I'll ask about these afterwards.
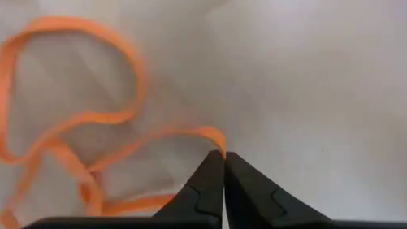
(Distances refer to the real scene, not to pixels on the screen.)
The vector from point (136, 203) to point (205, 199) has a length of 2.8in.
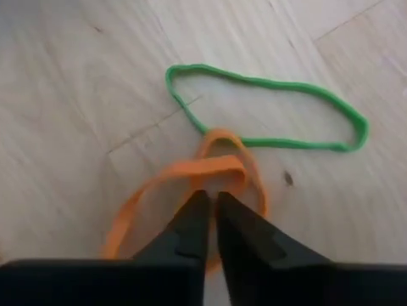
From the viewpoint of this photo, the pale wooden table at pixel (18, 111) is 4.5in away.
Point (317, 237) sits 4.3in from the camera.
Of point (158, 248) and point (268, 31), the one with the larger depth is point (268, 31).
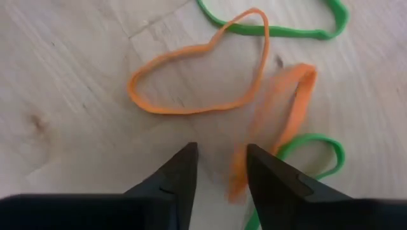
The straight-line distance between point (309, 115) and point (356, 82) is 1.0in.
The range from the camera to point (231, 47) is 3.7in.
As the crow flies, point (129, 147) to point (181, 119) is 1.2in.
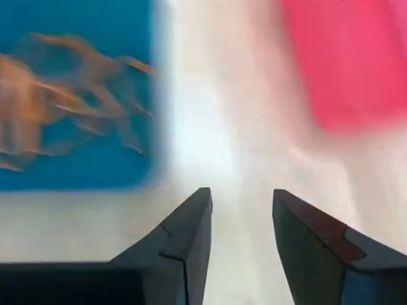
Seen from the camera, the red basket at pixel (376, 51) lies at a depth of 10.2in.
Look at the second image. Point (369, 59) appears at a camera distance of 4.2in.
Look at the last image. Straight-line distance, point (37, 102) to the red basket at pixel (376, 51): 11.4in.
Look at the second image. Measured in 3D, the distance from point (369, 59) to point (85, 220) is 5.1in.
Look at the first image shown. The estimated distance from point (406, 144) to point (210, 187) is 3.6in.
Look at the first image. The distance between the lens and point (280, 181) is 4.7in.
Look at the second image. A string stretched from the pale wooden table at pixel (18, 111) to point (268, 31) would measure 4.3in.
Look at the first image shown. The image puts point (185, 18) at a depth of 3.7in.
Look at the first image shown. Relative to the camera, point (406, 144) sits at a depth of 4.3in.
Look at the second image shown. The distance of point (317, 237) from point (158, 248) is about 2.9in.
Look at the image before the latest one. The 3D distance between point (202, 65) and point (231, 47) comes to 0.6in.
